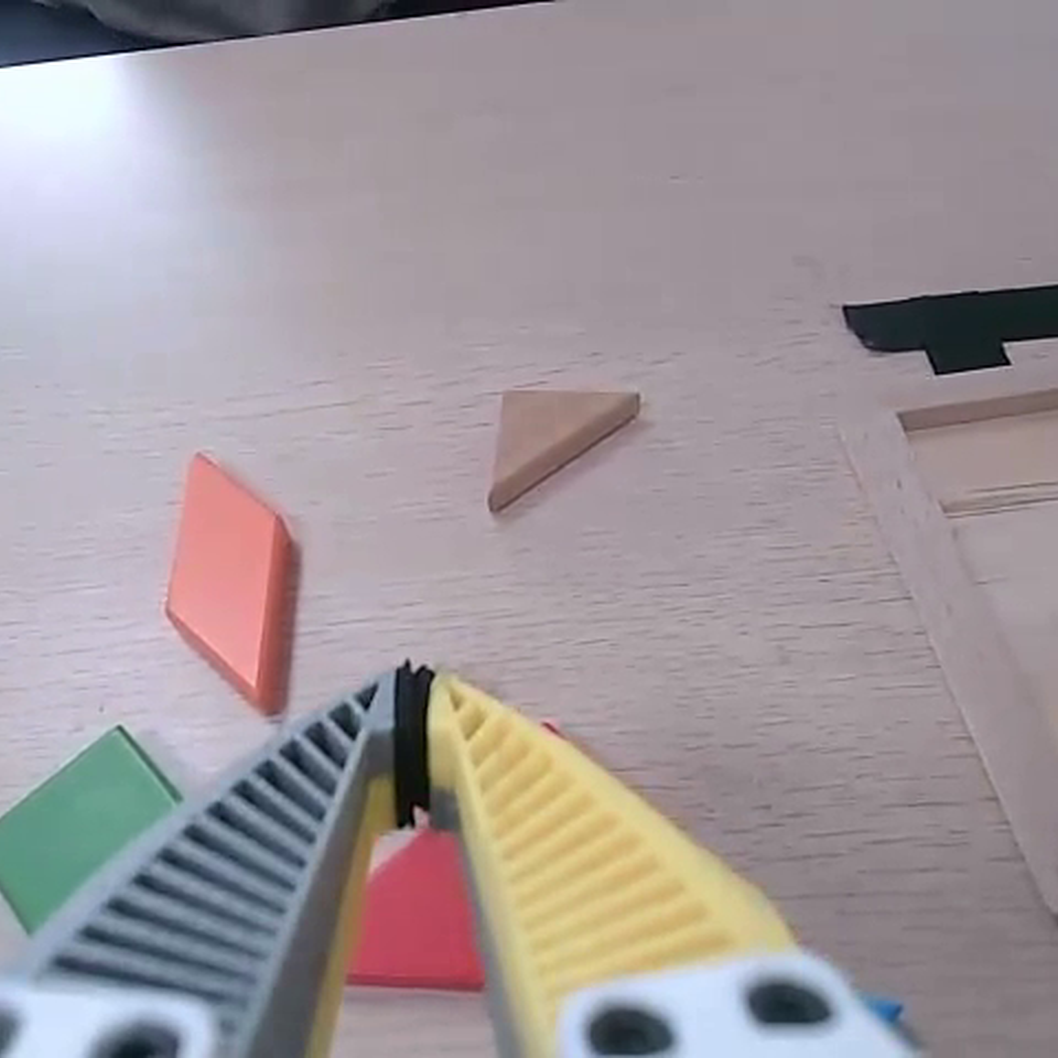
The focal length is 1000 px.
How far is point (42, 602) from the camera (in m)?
0.24
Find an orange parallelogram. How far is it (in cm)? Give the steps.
Position in the image: (230, 578)
Opposite edges: (169, 577), (298, 592)
Size in the image = sqrt((298 - 169)^2 + (592 - 577)^2) = 130 px
Actual size: about 3.0 cm
Distance = focal length * actual size / size in the image = 1000 * 3.0 / 130 = 23.1 cm
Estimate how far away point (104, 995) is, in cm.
7.3
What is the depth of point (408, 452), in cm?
25.5
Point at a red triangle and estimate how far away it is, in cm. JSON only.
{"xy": [426, 909], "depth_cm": 18.4}
